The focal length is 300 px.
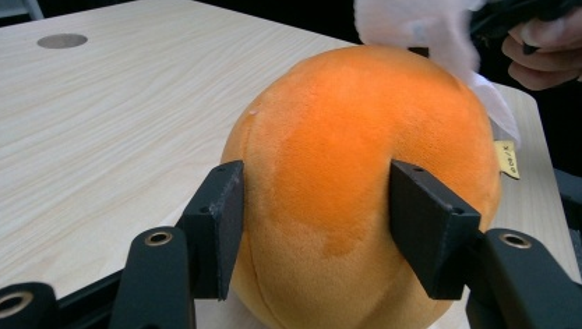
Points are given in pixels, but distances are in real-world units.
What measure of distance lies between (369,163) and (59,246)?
166 mm

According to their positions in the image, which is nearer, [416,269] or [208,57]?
[416,269]

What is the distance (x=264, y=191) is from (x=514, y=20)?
15.5 cm

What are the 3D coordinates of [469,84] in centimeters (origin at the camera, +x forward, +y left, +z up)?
(13.6, -8.0, 3.6)

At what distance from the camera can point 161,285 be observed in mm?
52

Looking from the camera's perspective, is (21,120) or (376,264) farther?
(21,120)

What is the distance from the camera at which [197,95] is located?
0.287 m

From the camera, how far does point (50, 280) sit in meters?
0.144

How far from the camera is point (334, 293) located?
0.289ft

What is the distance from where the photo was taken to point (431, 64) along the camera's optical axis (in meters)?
0.123

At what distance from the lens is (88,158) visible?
0.687 feet

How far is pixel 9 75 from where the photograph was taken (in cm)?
27.9

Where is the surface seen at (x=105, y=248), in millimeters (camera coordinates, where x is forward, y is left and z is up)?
(160, 99, -45)

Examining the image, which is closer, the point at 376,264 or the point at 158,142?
the point at 376,264

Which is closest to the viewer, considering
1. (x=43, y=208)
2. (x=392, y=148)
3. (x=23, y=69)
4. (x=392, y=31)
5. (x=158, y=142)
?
(x=392, y=148)

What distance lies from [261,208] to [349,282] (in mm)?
34

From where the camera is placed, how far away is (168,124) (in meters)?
0.247

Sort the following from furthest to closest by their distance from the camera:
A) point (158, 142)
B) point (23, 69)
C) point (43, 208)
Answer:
point (23, 69)
point (158, 142)
point (43, 208)

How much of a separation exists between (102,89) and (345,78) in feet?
0.867

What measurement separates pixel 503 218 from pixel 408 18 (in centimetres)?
16.1

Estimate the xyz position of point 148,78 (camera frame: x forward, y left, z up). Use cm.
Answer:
(30.2, 14.3, 8.6)

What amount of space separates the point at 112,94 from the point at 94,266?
0.588 feet

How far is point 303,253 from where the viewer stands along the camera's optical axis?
0.291 feet
